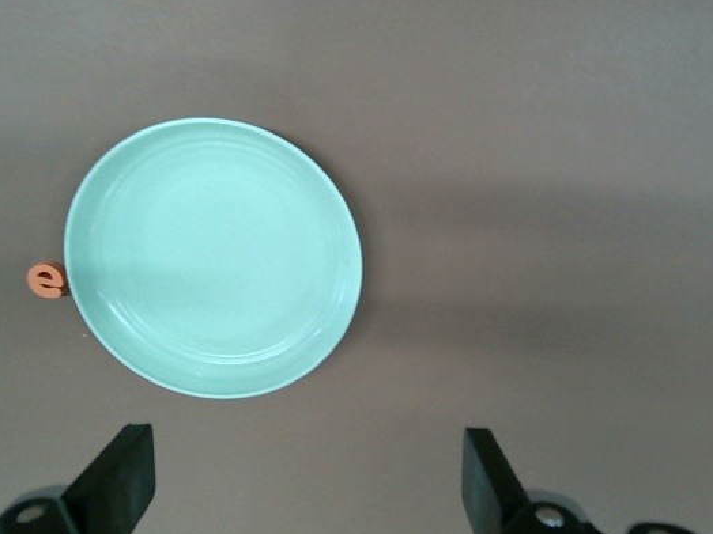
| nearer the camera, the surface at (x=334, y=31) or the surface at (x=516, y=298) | The surface at (x=334, y=31) |
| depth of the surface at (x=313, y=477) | 43.9 centimeters |
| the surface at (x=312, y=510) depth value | 44.9 centimeters |
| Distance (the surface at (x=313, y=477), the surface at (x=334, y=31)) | 34.2 centimeters |
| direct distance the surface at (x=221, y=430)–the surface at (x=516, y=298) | 25.2 centimeters |
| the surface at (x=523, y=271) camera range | 38.4 centimeters |
